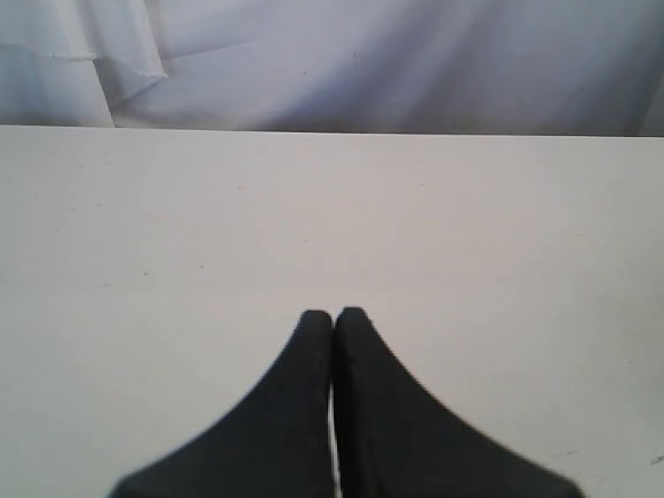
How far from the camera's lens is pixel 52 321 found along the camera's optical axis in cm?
40.3

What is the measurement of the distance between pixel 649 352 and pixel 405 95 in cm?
55.9

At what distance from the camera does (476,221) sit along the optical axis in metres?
0.519

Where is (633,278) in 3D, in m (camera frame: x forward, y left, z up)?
(0.450, -0.237, -0.023)

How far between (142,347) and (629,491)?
299 millimetres

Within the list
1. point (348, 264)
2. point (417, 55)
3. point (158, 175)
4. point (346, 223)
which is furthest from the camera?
point (417, 55)

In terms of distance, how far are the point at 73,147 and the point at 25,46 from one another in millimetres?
210

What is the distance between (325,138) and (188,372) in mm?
382

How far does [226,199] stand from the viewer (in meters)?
0.547

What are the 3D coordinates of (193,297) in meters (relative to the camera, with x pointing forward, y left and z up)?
(0.425, 0.104, -0.036)

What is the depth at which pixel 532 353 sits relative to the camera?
38.1cm

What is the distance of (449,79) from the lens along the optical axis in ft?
2.745

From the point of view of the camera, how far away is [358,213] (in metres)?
0.529

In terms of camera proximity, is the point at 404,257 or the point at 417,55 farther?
the point at 417,55

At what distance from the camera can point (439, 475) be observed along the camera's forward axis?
5.9cm

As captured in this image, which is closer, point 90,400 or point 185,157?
point 90,400

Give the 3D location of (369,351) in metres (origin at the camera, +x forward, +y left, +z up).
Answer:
(0.096, -0.006, -0.017)

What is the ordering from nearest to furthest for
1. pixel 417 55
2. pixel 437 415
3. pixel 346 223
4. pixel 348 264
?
pixel 437 415, pixel 348 264, pixel 346 223, pixel 417 55

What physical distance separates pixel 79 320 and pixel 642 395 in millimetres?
374

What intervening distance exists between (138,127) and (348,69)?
1.100 feet

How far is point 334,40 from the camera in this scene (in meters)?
0.780

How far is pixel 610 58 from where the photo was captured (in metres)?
0.819

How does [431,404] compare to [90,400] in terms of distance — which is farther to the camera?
[90,400]
